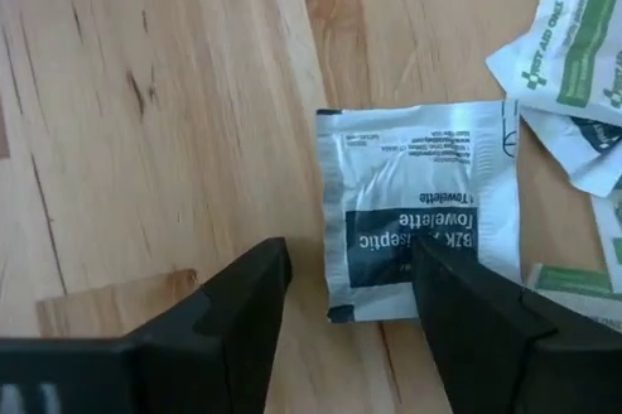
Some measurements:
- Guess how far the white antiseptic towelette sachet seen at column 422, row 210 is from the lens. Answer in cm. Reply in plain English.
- Looks like 9 centimetres.
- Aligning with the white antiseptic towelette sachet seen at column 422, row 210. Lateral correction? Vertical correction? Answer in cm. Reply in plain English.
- 1 centimetre to the right and 2 centimetres up to line up with the white antiseptic towelette sachet seen at column 422, row 210.
